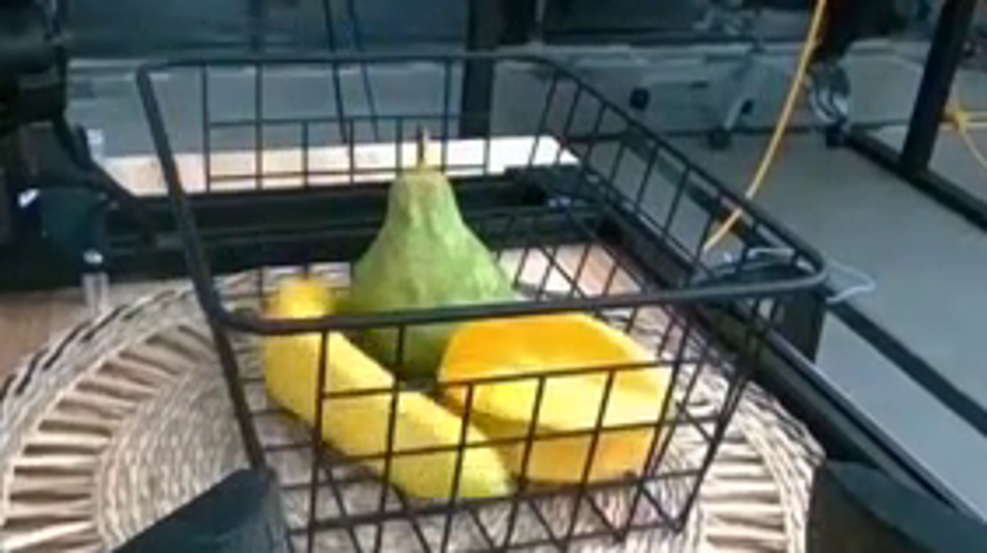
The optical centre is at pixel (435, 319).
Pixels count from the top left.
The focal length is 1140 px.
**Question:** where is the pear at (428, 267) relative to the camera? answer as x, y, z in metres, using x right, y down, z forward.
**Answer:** (-0.012, -0.021, 0.513)

